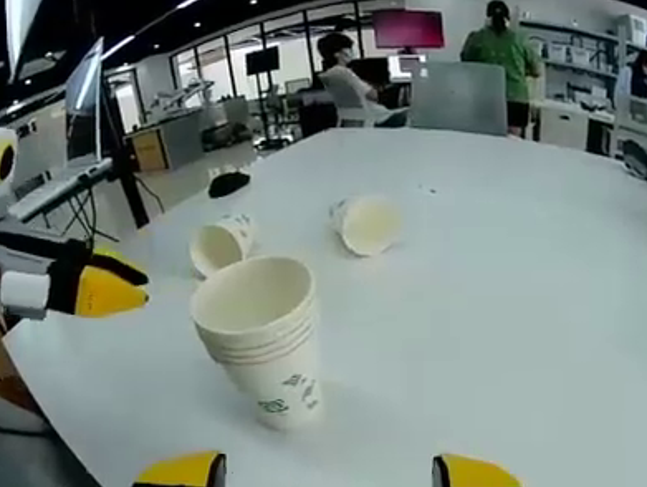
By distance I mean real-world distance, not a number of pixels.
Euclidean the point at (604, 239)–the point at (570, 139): 2.46 metres.
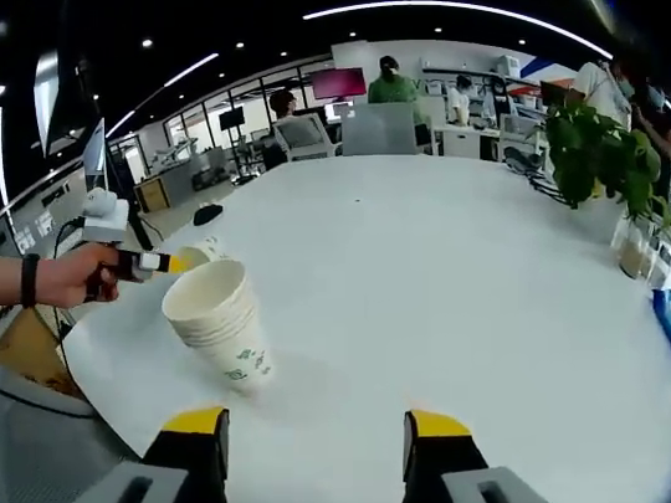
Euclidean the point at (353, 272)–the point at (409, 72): 5.02 metres.
